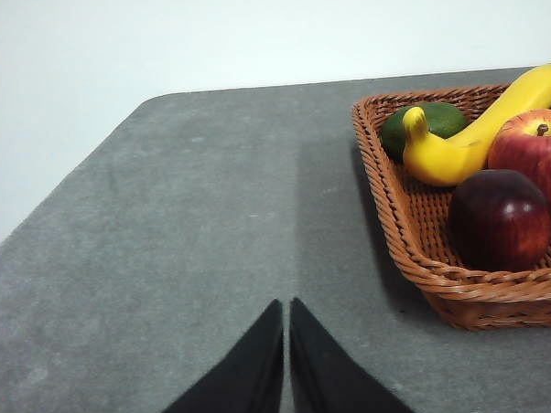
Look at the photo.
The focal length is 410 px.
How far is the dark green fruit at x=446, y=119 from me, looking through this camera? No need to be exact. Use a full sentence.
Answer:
The distance between the camera and the dark green fruit at x=446, y=119 comes out to 38cm.
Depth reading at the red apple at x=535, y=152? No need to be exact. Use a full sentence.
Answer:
The z-distance from the camera to the red apple at x=535, y=152 is 29cm.
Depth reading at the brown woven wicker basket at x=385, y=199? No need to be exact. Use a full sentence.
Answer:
The brown woven wicker basket at x=385, y=199 sits 27cm from the camera.
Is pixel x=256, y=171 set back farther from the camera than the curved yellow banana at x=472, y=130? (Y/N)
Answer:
Y
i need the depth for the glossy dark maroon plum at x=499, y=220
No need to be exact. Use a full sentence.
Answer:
From the look of it, the glossy dark maroon plum at x=499, y=220 is 25cm from the camera.
